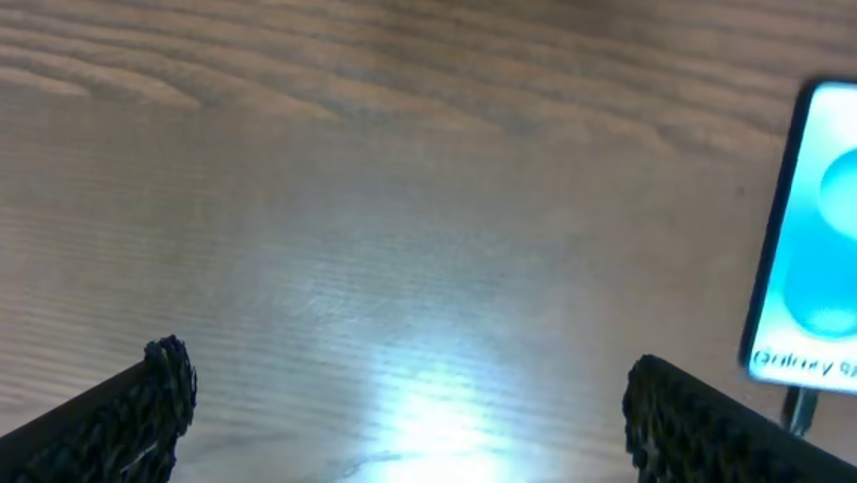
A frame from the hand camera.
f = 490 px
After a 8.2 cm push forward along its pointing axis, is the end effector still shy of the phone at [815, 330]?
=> Yes
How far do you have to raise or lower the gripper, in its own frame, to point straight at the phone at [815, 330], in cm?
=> Move the gripper 9.7 cm down.
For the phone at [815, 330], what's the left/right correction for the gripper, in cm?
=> Looks like 21.6 cm right.
